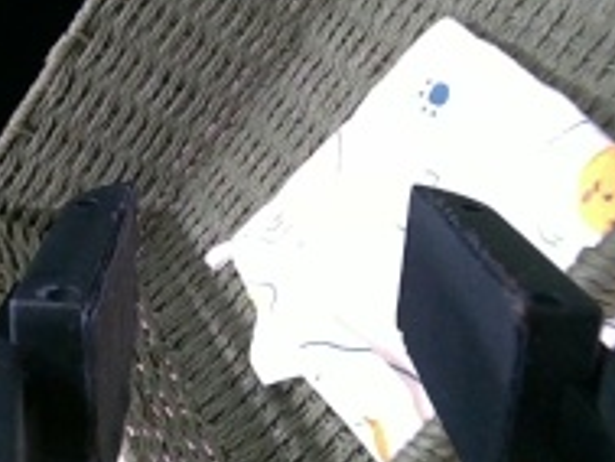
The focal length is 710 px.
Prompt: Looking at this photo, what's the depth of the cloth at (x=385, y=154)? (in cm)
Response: In this image, the depth of the cloth at (x=385, y=154) is roughly 31.0 cm.

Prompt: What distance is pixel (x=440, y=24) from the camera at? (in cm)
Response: The distance from the camera to pixel (x=440, y=24) is 31.8 cm.

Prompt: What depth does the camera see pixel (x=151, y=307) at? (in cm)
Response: Relative to the camera, pixel (x=151, y=307) sits at a depth of 39.3 cm.

